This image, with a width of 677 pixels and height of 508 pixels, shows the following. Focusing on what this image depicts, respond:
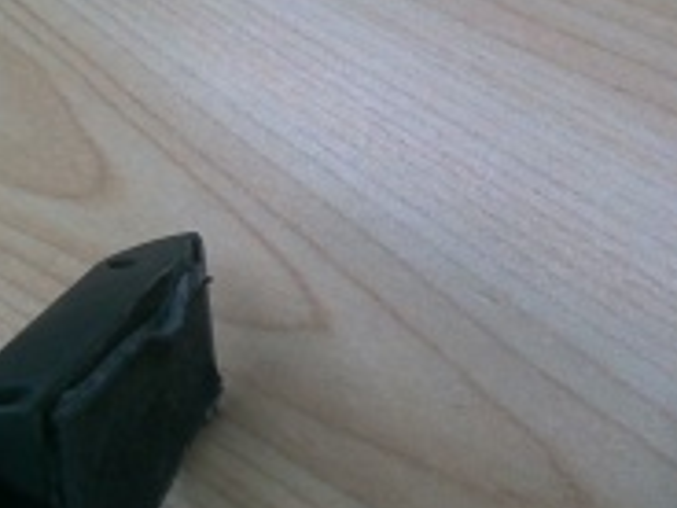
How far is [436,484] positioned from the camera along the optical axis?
98mm

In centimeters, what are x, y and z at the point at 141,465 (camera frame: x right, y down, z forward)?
(-1.7, 1.8, 7.4)

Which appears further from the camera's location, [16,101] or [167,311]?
[16,101]

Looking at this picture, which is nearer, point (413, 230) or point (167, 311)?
point (167, 311)

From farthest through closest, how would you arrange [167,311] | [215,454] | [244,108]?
[244,108]
[215,454]
[167,311]

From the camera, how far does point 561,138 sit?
0.117 meters

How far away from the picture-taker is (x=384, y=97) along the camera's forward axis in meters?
0.125

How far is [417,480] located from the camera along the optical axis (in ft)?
0.323

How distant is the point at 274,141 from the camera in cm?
12.3

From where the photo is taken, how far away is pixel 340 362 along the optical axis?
106mm

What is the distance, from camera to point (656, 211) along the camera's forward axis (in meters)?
0.110

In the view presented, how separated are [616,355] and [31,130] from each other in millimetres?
93

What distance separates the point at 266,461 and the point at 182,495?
0.035 feet

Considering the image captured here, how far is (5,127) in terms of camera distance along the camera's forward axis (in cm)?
13.0

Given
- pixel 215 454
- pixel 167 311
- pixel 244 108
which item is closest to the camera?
pixel 167 311

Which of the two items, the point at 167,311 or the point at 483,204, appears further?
the point at 483,204

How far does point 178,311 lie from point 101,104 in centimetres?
6.1

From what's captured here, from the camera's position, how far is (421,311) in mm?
108

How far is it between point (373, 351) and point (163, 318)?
1.36 inches

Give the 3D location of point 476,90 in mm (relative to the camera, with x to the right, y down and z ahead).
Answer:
(22, -26, 123)

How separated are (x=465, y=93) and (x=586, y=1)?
0.028 m

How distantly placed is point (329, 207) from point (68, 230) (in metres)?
0.037

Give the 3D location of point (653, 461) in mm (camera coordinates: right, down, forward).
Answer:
(39, 26, 95)
